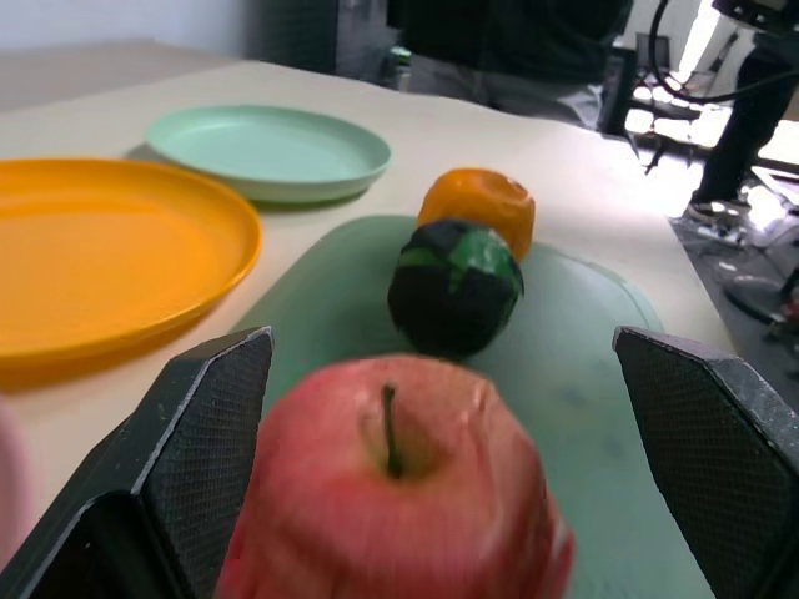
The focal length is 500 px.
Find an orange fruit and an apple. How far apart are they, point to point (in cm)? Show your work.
Orange fruit: at (483, 196), depth ≈ 26.0 cm
Apple: at (397, 487), depth ≈ 9.2 cm
Gap in the image plane ≈ 10.1 cm
Depth gap = 26.0 - 9.2 = 16.8 cm
Distance = sqrt(gap in the image plane^2 + depth gap^2) = sqrt(10.1^2 + 16.8^2) = 19.6 cm
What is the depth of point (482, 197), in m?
0.26
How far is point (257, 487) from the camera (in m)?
0.09
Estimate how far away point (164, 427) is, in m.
0.06
